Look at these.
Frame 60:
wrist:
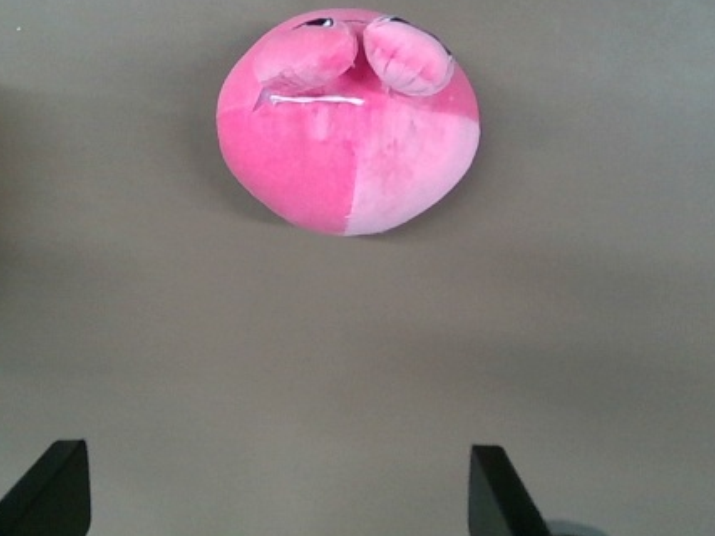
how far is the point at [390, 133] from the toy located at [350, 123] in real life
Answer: 1.1 inches
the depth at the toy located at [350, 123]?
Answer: 15.8 inches
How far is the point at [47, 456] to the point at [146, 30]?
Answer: 17.0 inches
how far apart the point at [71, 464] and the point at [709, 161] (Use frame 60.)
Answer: 21.6 inches
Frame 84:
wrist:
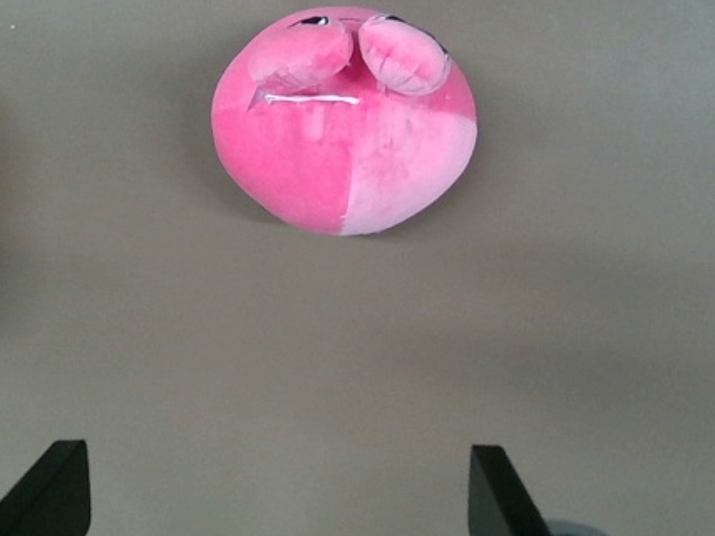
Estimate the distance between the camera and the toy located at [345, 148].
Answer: 15.9 inches
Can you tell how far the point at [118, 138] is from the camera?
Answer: 20.8 inches
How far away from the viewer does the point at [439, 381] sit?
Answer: 23.6 inches
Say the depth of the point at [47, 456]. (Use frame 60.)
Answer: 6.3 inches
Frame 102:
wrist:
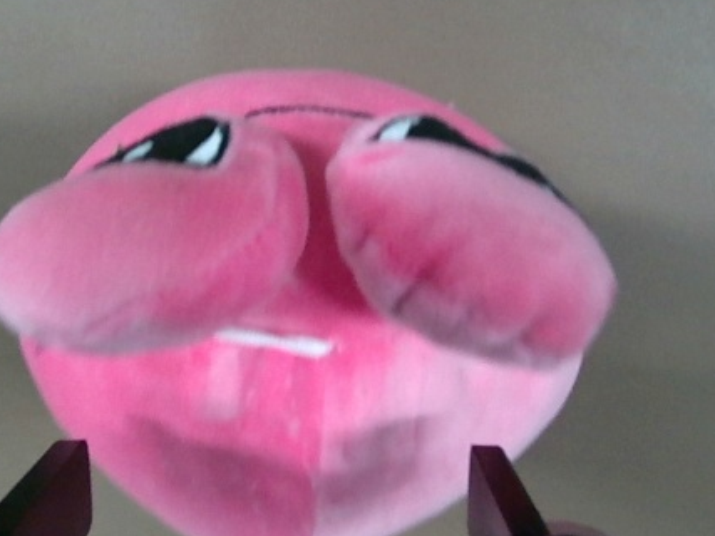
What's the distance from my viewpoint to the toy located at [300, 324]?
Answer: 5.7 inches
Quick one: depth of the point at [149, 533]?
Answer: 12.7 inches
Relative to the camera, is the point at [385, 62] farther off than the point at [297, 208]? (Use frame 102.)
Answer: Yes
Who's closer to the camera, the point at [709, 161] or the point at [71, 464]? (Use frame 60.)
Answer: The point at [71, 464]
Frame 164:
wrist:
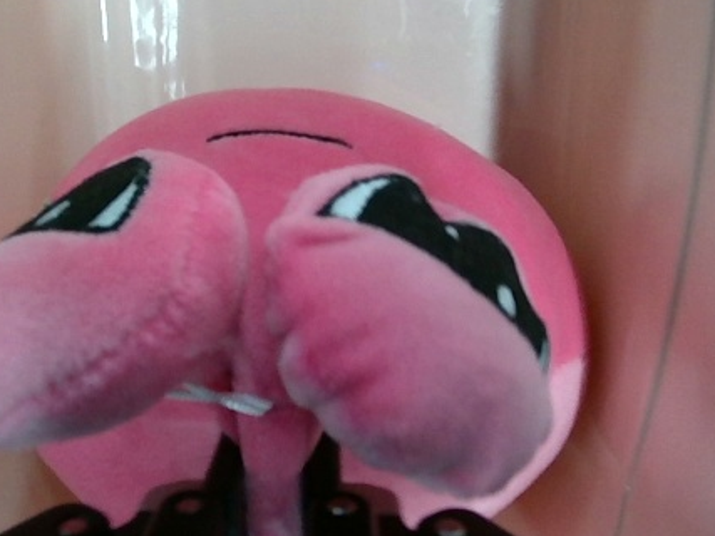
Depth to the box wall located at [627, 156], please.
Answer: 7.5 inches
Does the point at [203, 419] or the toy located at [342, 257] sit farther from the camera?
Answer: The point at [203, 419]
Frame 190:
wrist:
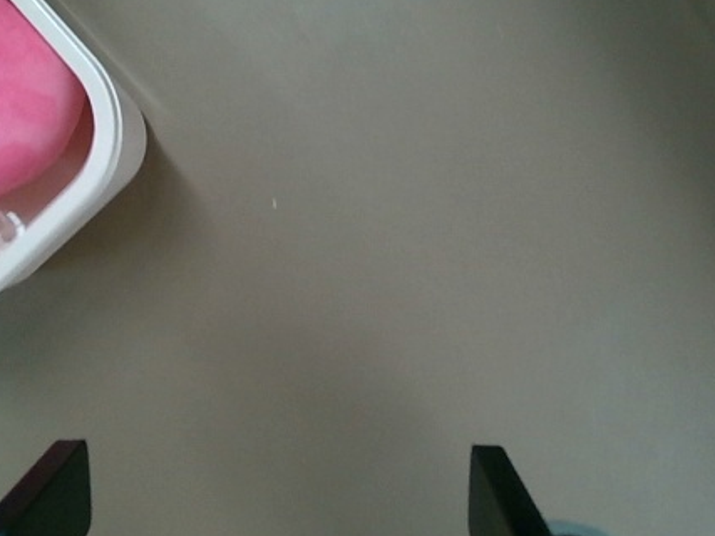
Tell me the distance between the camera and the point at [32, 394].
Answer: 20.8 inches
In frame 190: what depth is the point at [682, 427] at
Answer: 21.1 inches
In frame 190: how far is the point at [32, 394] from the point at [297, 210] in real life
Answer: 10.5 inches
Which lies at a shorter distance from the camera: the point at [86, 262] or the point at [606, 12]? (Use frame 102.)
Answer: The point at [86, 262]
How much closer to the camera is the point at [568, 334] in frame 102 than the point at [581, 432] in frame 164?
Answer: 3.9 inches
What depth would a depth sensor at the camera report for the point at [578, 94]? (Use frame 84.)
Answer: 20.6 inches
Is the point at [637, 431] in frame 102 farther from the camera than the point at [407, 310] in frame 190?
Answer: No
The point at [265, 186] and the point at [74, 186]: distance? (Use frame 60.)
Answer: 8.2 inches
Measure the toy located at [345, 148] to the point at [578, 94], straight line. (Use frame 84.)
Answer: 9.1 inches
